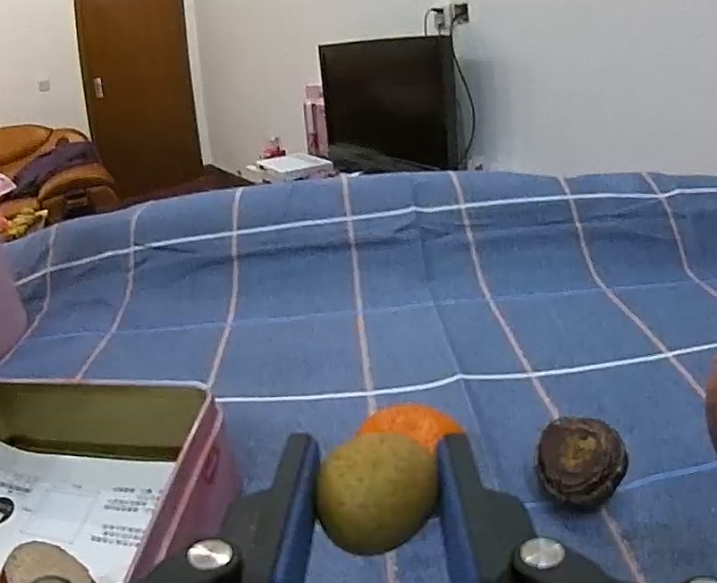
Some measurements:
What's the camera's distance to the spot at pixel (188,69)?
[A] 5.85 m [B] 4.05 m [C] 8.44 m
B
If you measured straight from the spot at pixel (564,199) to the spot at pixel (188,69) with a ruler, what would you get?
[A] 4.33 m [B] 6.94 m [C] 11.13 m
A
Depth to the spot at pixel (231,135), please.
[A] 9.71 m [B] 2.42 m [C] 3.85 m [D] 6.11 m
C
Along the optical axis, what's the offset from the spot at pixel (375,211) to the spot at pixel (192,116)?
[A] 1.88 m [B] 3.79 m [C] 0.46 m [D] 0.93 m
B
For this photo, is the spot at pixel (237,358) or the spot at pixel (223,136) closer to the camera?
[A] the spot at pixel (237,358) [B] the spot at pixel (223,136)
A
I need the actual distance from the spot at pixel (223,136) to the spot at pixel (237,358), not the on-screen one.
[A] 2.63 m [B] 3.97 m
B
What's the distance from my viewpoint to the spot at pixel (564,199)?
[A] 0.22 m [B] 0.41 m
B
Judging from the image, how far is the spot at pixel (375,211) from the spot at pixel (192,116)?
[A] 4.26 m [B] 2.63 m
A
